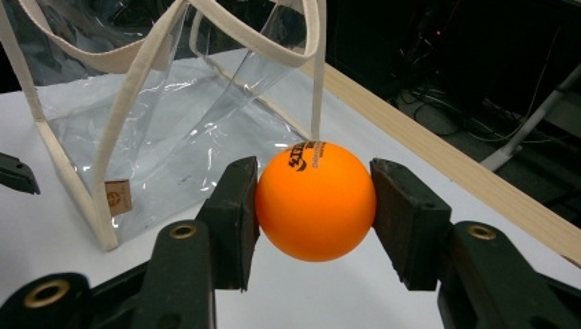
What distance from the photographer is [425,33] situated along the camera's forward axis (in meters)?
1.665

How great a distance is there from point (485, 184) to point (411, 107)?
138.4cm

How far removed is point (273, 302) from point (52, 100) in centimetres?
36.5

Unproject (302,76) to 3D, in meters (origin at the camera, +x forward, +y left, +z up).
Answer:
(0.494, -0.021, 0.148)

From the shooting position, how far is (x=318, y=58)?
12.16 inches

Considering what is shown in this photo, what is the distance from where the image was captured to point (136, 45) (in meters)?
0.205

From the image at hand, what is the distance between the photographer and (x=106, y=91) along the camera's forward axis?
0.393m

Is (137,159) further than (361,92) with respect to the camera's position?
No

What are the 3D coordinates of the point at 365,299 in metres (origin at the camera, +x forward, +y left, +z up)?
(0.243, -0.062, -0.111)

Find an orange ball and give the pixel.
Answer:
(315,200)

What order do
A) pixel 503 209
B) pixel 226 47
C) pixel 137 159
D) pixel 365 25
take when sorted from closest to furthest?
pixel 137 159, pixel 503 209, pixel 226 47, pixel 365 25

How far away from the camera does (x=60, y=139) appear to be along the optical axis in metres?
0.323

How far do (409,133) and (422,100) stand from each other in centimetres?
143.8

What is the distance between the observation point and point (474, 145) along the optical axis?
147.9cm

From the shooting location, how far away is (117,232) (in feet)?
0.846

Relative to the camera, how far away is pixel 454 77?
165.1 centimetres

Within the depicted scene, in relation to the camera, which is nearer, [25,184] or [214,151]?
[25,184]

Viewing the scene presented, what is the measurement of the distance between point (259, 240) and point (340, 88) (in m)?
0.344

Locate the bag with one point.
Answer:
(165, 103)
